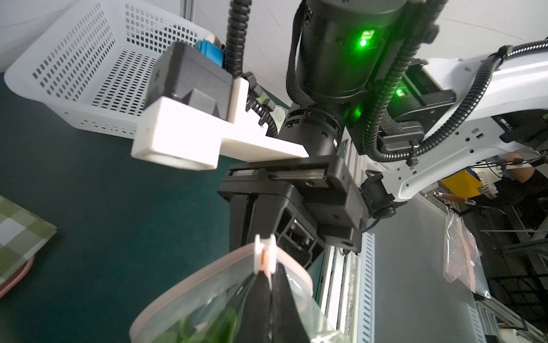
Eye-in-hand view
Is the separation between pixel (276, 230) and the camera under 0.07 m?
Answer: nope
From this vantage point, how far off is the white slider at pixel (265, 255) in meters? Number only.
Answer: 0.086
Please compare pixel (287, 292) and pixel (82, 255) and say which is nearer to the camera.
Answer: pixel (287, 292)
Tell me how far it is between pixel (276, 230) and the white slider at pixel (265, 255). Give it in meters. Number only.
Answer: 0.034
